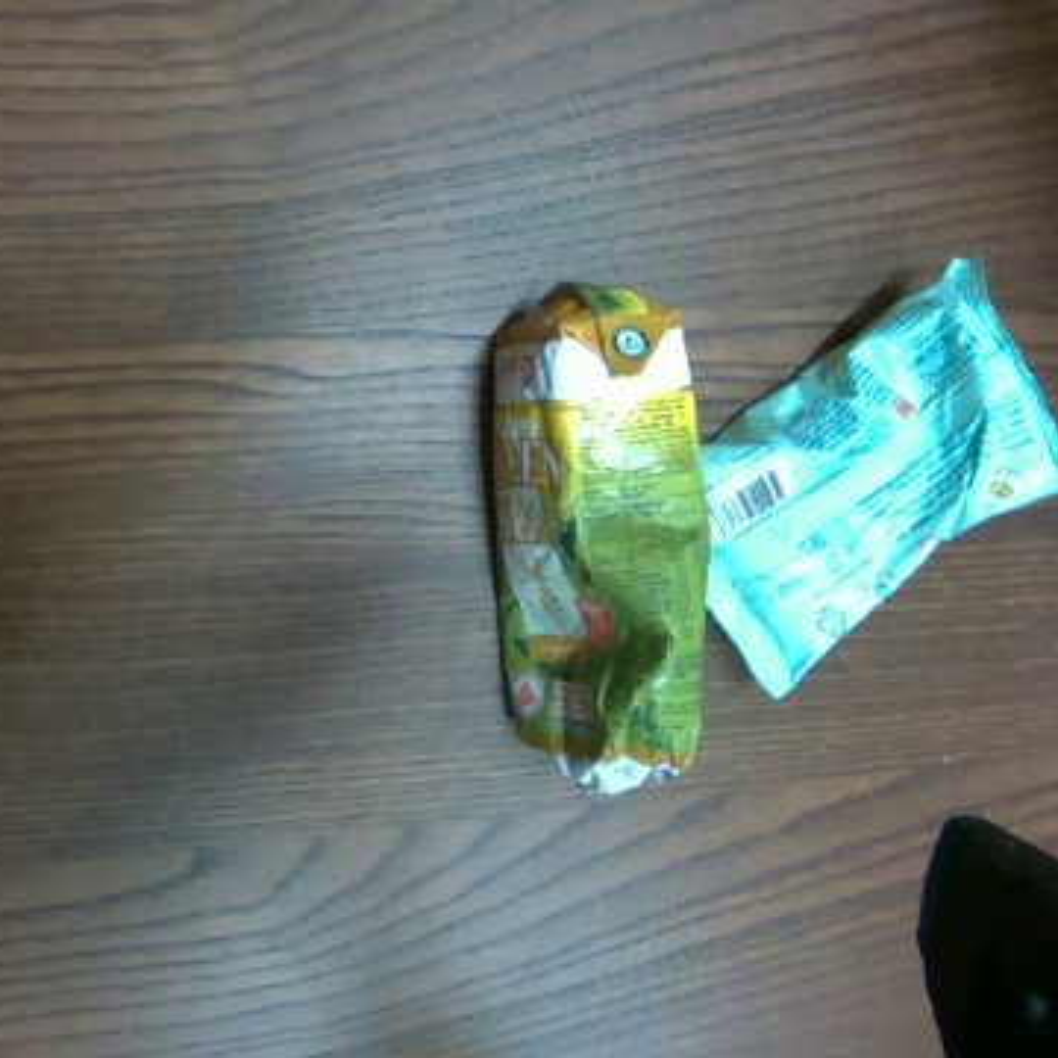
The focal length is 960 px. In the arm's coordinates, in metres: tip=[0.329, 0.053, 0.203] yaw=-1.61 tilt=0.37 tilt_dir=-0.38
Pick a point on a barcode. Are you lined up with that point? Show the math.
Barcode: pixel (759, 498)
Where the gripper would land: (320, 564)
Offset right in the image ≈ 0.134 m
Offset up in the image ≈ 0.022 m
Image right, in the arm's axes = (cos(yaw), sin(yaw)) = (cos(-1.61), sin(-1.61)) = (-0.039, -0.999)
Image up, in the arm's axes = (-sin(yaw), cos(yaw)) = (0.999, -0.039)
Move = offset right × image right + offset up × image up = 0.134 × (-0.039, -0.999) + 0.022 × (0.999, -0.039) = (0.017, -0.135) m
Target = tip + move = (0.329, 0.053) + (0.017, -0.135) = (0.346, -0.082) m
Length of the move = √(0.017² + (-0.135)²) = 0.136 m
Lined up (within 0.02 m)? 0.136 ≥ 0.02, so no
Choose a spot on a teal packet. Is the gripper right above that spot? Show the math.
Teal packet: pixel (903, 445)
Where the gripper would land: (320, 564)
Offset right in the image ≈ 0.180 m
Offset up in the image ≈ 0.039 m
Image right, in the arm's axes = (cos(yaw), sin(yaw)) = (cos(-1.61), sin(-1.61)) = (-0.039, -0.999)
Image up, in the arm's axes = (-sin(yaw), cos(yaw)) = (0.999, -0.039)
Move = offset right × image right + offset up × image up = 0.180 × (-0.039, -0.999) + 0.039 × (0.999, -0.039) = (0.032, -0.181) m
Target = tip + move = (0.329, 0.053) + (0.032, -0.181) = (0.361, -0.128) m
Length of the move = √(0.032² + (-0.181)²) = 0.184 m
Lined up (within 0.02 m)? 0.184 ≥ 0.02, so no
